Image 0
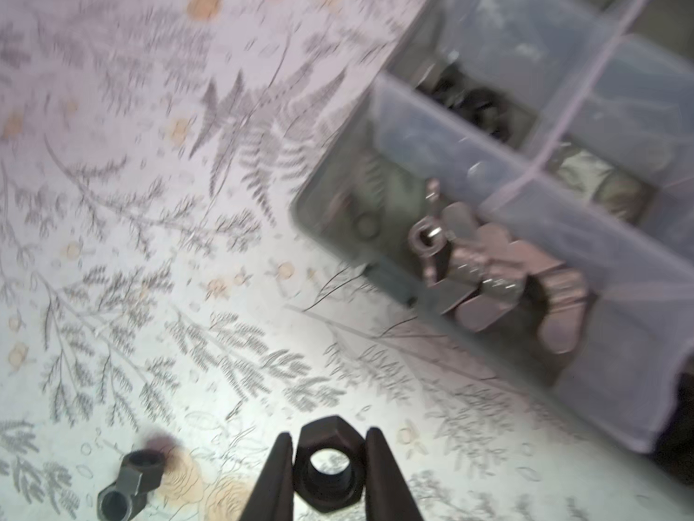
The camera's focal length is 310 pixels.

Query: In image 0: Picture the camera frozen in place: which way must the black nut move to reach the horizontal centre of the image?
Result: right
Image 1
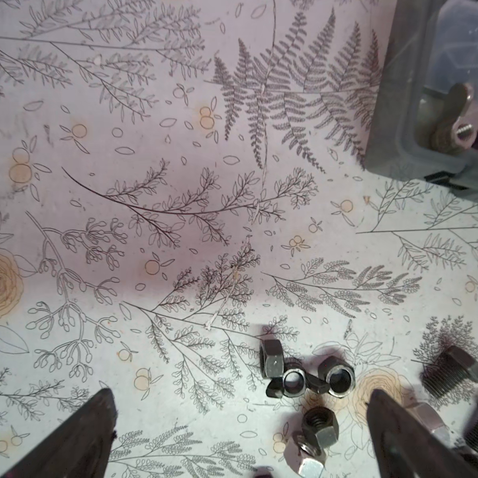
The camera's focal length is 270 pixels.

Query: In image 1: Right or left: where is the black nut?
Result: right
